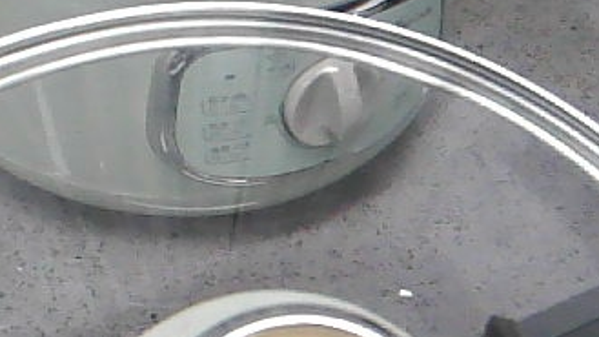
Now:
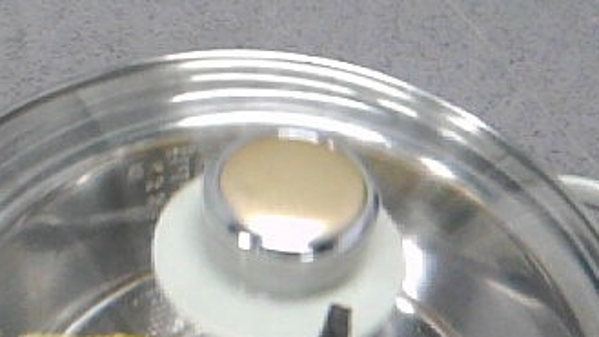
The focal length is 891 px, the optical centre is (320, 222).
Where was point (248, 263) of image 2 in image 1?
out of view
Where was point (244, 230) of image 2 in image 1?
out of view
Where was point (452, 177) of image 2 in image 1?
out of view
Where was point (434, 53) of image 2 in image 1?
out of view
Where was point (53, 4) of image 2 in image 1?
out of view
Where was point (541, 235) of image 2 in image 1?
out of view
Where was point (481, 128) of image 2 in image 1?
out of view
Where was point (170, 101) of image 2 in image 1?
out of view
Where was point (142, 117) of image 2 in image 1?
out of view
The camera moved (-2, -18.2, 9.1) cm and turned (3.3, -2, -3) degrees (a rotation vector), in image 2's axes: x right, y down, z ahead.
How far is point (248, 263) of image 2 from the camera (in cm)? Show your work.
Same point in image 1: out of view, so can't triangulate
Estimated depth ≈ 21.8 cm
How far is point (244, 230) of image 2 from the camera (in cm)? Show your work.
Same point in image 1: out of view, so can't triangulate
Estimated depth ≈ 21.6 cm
